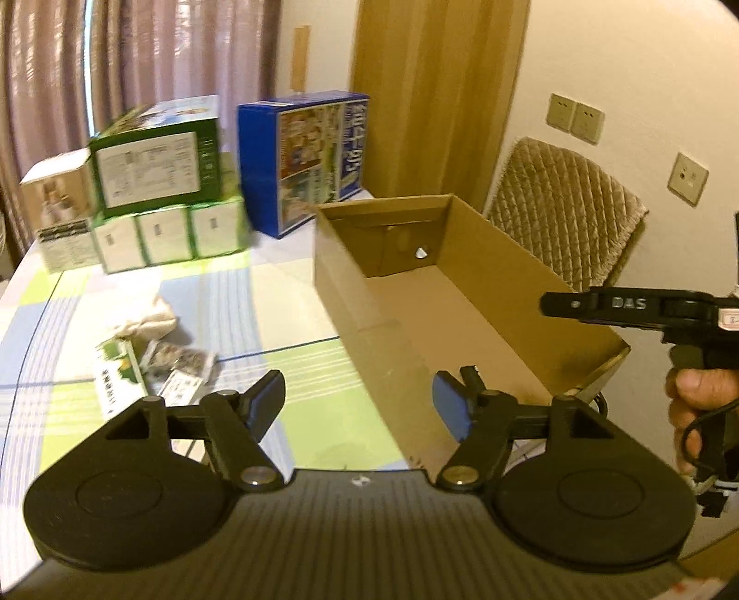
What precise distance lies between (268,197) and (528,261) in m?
0.403

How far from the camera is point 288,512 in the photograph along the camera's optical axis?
0.164ft

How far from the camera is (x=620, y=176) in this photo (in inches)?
23.34

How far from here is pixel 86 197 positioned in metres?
0.394

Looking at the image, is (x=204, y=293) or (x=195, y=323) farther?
(x=204, y=293)

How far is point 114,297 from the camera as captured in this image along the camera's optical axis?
1.374 ft

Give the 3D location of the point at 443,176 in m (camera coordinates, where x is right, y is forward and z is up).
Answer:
(0.227, 0.902, 0.326)

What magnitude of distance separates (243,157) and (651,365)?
971 millimetres

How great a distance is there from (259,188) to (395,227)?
23.8 cm

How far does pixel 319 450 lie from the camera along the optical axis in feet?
0.997

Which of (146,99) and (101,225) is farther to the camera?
(146,99)

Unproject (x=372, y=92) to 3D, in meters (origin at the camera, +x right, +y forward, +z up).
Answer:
(0.023, 0.670, 0.444)

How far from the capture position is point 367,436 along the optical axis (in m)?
0.321

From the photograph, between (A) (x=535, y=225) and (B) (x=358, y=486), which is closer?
(B) (x=358, y=486)

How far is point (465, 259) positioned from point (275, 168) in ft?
1.041

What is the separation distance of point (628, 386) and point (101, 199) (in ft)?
3.782

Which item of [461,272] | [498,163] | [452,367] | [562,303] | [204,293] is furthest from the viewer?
[498,163]

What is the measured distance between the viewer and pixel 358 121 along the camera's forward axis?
0.632m

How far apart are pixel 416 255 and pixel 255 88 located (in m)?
1.164

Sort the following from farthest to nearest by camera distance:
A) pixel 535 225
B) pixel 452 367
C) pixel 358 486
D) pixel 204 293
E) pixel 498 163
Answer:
pixel 498 163 > pixel 535 225 > pixel 204 293 > pixel 452 367 > pixel 358 486

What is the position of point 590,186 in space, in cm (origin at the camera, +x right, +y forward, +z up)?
(52.2, 63.1, 24.4)

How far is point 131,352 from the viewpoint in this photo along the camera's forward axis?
1.053ft

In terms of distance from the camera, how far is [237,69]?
114.0cm
